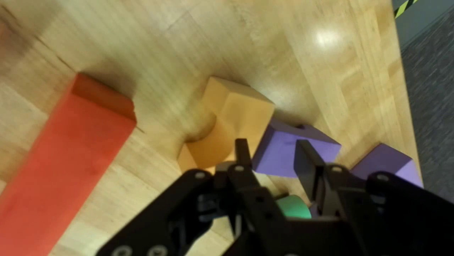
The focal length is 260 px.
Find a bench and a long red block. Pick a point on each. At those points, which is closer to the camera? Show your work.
Bench: pixel (170, 42), depth ≈ 16.7 cm
Long red block: pixel (71, 153), depth ≈ 13.8 cm
Depths: 13.8 < 16.7
Closer: long red block
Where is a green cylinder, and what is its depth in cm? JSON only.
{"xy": [294, 207], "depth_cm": 25.6}
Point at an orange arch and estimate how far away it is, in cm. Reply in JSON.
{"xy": [244, 110], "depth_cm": 16.6}
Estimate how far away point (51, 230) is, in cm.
15.5
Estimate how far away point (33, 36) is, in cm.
14.0
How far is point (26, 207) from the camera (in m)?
0.142
